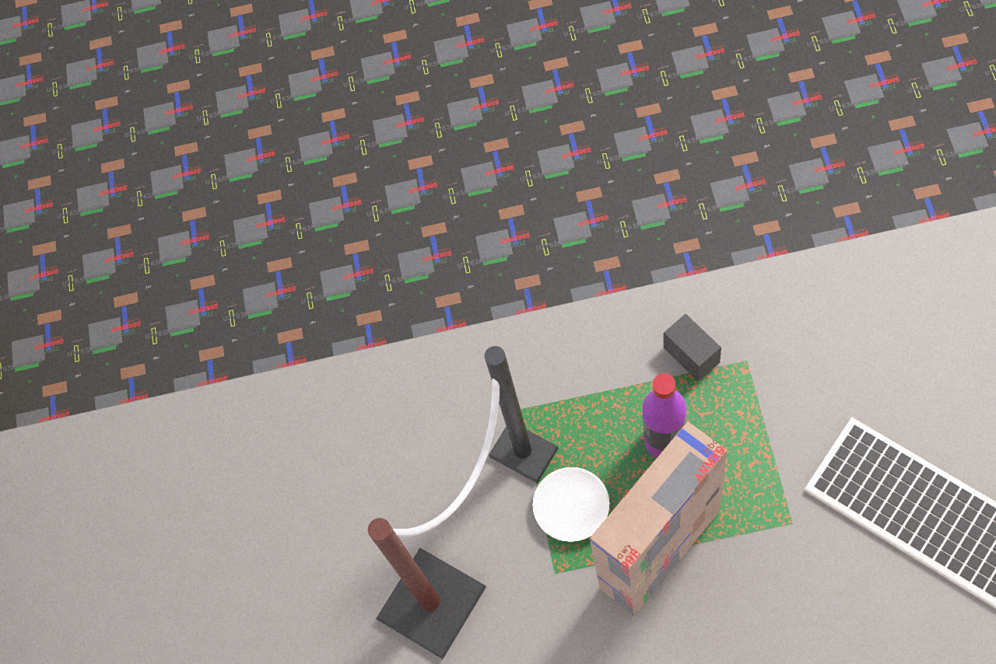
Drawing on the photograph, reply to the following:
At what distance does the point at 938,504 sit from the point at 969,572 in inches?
4.01

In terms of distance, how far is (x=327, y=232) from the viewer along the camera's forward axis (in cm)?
323.3

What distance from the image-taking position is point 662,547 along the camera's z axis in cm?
184.4

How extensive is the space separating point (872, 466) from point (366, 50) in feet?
6.05

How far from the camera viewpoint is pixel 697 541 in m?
2.03

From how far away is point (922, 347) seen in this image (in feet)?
6.91

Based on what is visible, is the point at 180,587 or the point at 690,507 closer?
the point at 690,507

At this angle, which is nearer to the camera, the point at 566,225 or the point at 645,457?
the point at 645,457

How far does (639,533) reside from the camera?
175.9 centimetres

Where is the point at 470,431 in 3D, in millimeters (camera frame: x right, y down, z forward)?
(-41, 149, 2134)

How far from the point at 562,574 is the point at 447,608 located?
0.560 feet

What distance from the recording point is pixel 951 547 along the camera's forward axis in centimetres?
197.2

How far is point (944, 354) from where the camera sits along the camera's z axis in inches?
82.68

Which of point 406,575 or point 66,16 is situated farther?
point 66,16

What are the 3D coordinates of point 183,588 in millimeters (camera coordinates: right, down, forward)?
(-461, 377, 2088)

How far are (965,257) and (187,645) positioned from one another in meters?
1.29

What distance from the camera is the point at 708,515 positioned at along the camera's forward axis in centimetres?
198.4
